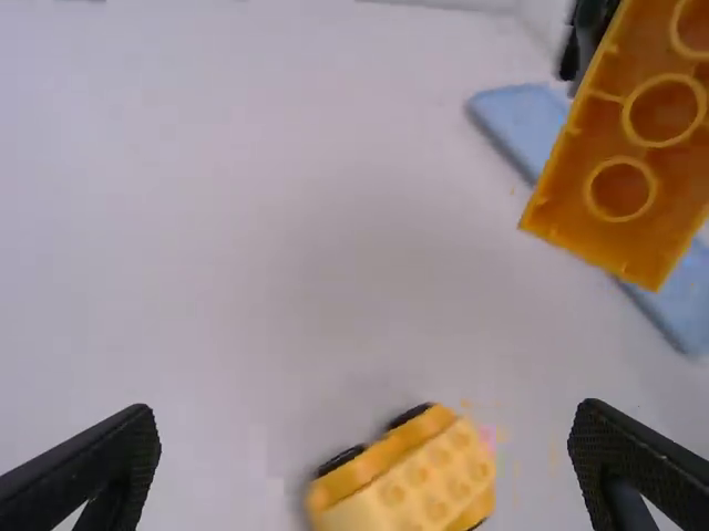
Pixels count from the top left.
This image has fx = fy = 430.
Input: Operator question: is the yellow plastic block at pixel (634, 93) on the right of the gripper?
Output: Yes.
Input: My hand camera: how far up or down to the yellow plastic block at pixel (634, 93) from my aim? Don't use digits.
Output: Up six centimetres.
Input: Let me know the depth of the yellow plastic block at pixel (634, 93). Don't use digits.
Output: Twelve centimetres.
